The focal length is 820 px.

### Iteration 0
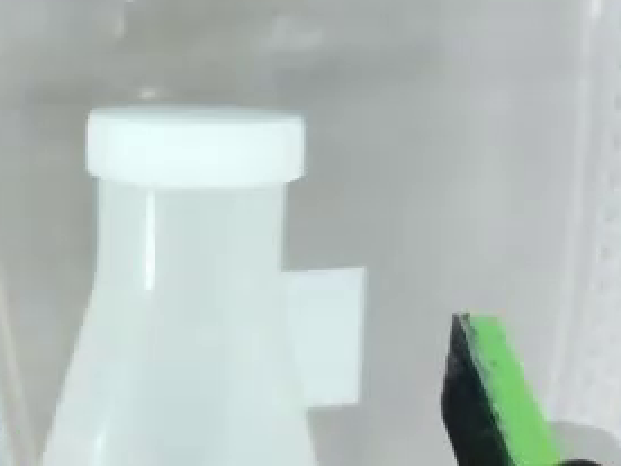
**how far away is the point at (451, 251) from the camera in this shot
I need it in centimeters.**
25.2


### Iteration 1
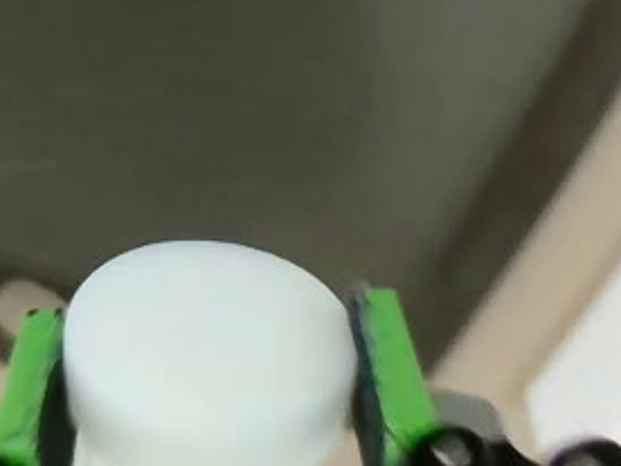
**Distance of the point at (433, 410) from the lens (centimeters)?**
12.4


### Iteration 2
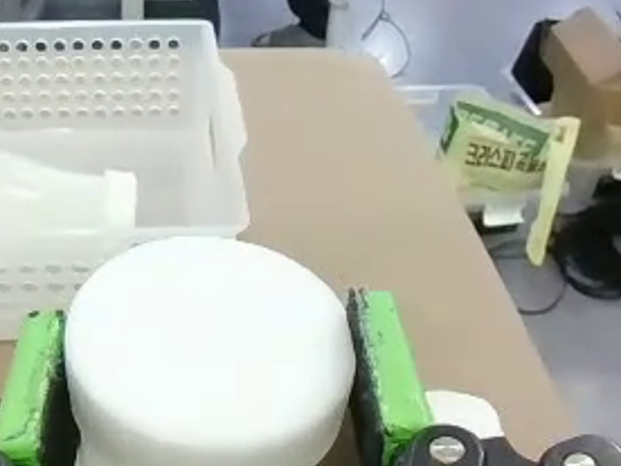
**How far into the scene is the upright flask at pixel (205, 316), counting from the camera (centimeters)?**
14.2

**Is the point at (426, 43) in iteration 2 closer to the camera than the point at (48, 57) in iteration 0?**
nope

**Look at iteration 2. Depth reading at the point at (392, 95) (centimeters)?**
59.8


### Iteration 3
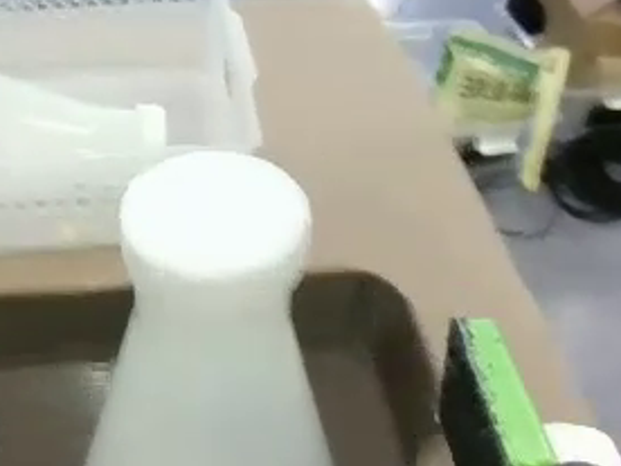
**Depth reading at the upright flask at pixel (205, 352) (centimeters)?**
22.7

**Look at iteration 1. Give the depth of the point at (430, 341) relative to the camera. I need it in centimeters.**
36.5


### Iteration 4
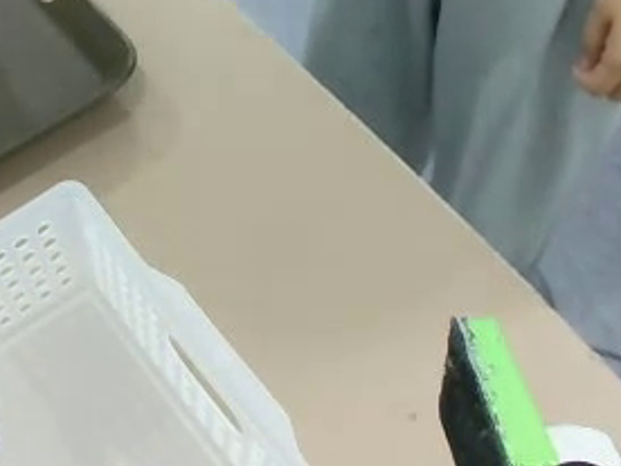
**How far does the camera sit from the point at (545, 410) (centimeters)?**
38.8

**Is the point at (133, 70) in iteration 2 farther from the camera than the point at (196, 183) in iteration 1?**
yep

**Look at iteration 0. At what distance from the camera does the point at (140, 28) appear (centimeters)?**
21.0

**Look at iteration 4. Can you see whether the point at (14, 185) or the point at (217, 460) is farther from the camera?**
point at (14, 185)

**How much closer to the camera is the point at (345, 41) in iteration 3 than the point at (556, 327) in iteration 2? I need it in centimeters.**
104.2

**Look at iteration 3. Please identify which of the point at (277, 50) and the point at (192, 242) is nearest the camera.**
point at (192, 242)

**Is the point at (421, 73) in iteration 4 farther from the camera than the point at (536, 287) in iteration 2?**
nope

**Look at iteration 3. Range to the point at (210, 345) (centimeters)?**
22.6

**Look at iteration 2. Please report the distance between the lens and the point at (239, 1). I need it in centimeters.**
286.4

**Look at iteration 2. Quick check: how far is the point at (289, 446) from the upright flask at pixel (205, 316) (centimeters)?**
2.8

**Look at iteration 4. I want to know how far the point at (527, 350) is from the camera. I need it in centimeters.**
40.4

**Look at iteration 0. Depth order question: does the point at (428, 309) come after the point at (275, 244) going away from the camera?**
yep

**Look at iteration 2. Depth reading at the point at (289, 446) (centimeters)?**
13.0

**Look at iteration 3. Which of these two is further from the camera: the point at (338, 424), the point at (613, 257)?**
point at (613, 257)

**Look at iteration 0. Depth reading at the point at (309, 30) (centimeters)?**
21.9

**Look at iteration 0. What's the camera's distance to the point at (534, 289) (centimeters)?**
26.4

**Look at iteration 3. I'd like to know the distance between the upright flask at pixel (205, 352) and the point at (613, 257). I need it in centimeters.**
170.0

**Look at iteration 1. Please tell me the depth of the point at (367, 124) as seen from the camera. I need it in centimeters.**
31.4

